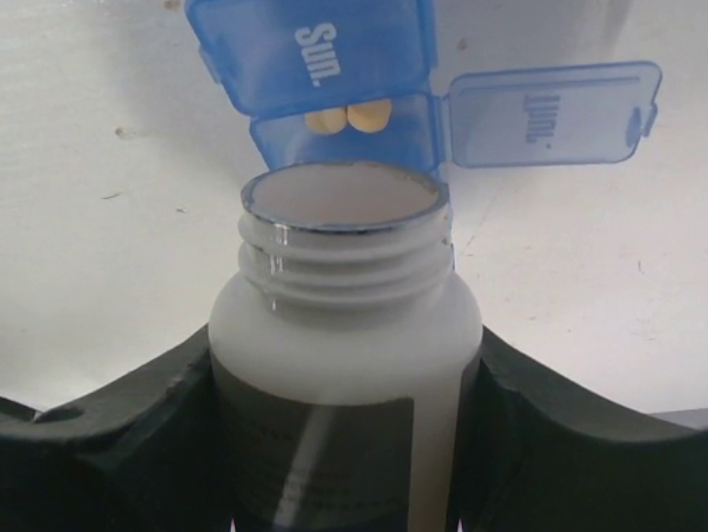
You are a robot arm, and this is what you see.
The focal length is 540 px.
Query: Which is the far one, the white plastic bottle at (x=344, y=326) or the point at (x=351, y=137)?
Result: point at (x=351, y=137)
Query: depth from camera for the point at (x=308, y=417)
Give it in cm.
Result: 8.5
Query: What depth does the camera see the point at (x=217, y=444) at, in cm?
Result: 10.2
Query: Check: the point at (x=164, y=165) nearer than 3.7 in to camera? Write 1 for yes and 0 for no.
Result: 0
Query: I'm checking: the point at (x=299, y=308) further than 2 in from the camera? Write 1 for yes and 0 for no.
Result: 1
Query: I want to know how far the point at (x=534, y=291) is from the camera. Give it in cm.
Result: 24.0
